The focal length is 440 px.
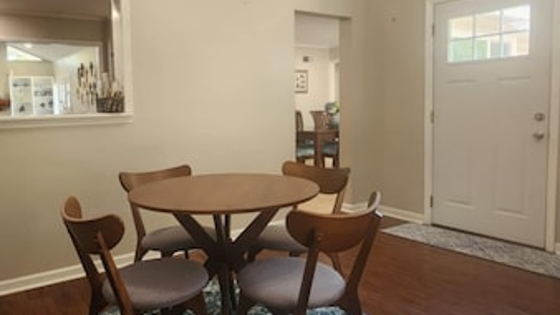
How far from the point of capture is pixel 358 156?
15.1 feet

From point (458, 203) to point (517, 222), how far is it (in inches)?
18.8

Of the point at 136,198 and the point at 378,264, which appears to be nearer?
the point at 136,198

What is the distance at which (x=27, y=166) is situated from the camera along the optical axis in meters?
2.64

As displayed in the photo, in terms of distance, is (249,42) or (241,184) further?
(249,42)

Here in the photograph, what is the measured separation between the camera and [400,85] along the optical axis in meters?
4.35

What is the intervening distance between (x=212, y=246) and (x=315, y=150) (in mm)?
4759

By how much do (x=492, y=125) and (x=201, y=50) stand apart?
8.03 ft

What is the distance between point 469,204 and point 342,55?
1838 millimetres

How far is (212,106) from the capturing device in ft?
11.4

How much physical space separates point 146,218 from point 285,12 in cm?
214

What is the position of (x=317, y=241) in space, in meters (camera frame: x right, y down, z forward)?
(0.11, 0.28, 1.52)

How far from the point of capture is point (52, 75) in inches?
232

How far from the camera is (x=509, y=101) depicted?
370 centimetres

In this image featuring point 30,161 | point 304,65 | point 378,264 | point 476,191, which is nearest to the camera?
point 30,161

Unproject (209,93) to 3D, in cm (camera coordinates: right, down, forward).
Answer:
(-58, -52, 344)

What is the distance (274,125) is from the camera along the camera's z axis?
390 centimetres

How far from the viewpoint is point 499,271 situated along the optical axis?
3.24m

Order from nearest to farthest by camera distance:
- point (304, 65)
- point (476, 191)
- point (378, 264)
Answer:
point (378, 264) < point (476, 191) < point (304, 65)

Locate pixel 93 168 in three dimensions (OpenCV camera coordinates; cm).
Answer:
(-131, 7, 291)

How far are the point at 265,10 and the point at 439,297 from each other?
252 centimetres

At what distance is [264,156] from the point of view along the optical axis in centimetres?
386

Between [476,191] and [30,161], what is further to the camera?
[476,191]
